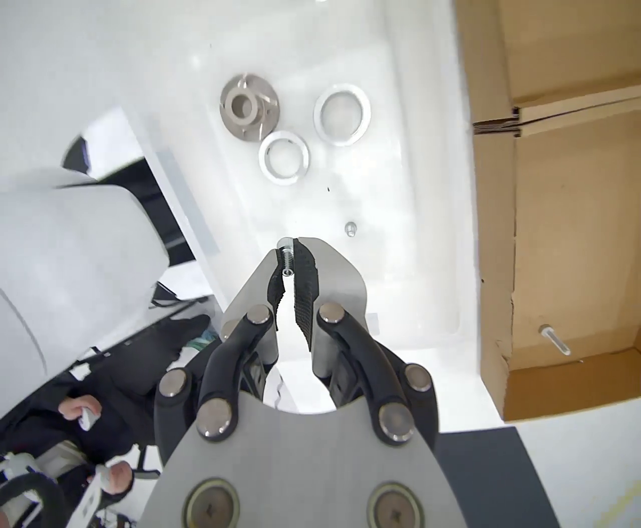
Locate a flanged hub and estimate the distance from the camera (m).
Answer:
(248, 106), 0.209 m

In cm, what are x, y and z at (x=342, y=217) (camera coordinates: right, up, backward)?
(3.6, 4.2, -25.4)

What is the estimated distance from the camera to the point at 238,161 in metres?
0.247

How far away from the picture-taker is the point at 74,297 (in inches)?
9.58

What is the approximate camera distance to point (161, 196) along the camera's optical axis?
65.9 centimetres

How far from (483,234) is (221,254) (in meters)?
0.287

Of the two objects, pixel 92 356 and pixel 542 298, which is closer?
pixel 542 298

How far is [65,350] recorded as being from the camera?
24.8 cm

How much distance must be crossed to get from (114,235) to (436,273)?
38.5 centimetres

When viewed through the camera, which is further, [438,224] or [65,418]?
[65,418]

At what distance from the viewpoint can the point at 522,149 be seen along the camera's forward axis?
0.199m

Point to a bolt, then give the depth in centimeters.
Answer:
[284, 243], 13.1 centimeters

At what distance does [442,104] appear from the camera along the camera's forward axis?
0.193 m

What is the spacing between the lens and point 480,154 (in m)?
0.192

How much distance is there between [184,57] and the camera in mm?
212

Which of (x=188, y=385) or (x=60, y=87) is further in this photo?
(x=60, y=87)

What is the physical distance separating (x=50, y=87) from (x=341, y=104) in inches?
54.83

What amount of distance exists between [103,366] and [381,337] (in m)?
1.054

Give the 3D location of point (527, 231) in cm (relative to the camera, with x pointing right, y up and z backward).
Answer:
(22.3, 2.7, -22.8)
